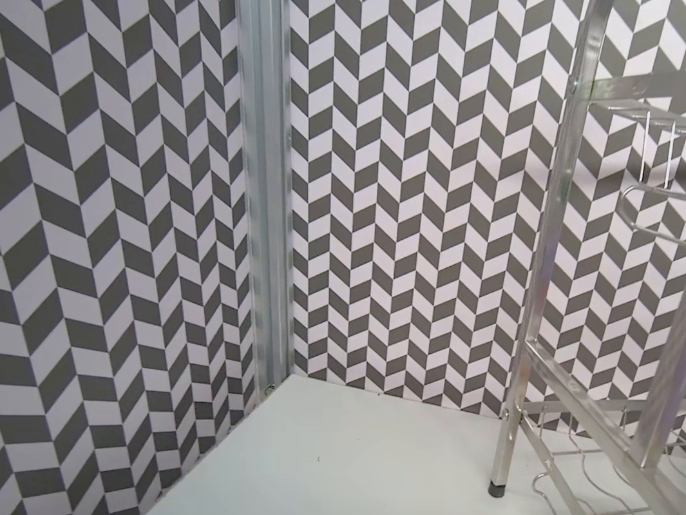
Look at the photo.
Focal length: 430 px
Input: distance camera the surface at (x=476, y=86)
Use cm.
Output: 43.4 centimetres
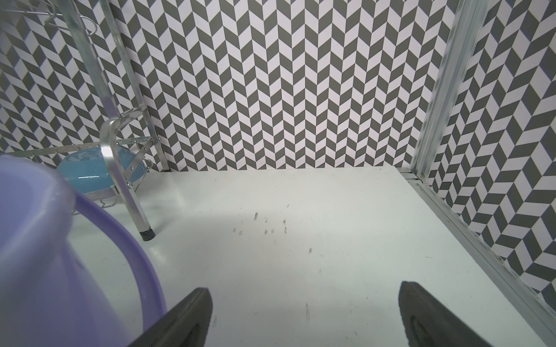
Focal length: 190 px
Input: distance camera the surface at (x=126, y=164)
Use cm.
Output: 32.5 centimetres
